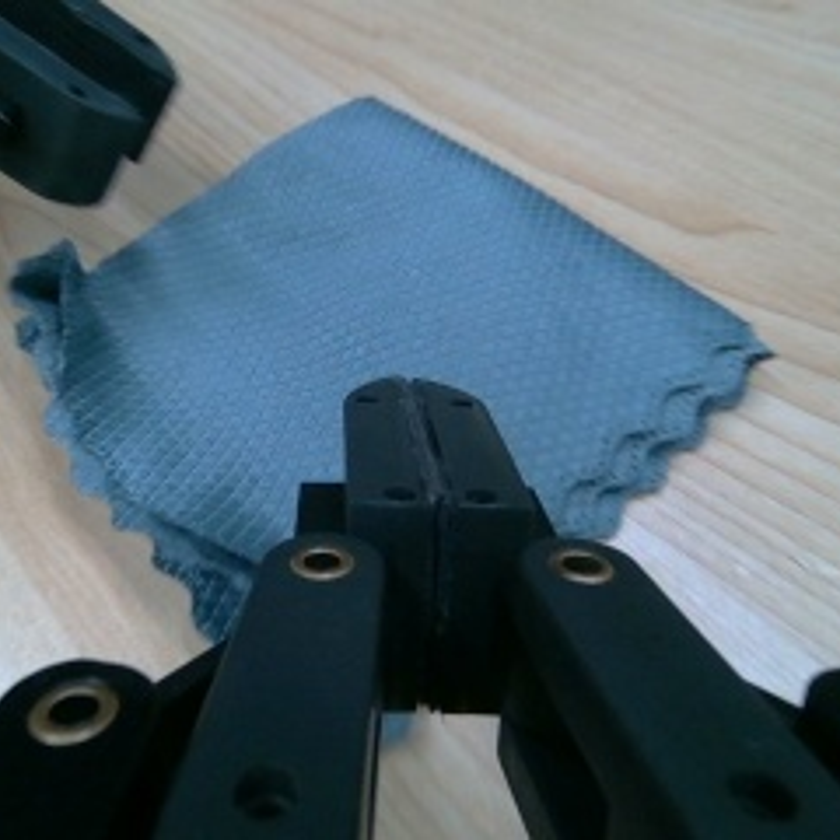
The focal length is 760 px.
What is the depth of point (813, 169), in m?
0.192
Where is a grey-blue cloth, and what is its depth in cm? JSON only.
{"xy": [369, 260], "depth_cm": 18.2}
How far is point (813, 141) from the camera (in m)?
0.198
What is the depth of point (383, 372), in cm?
16.3
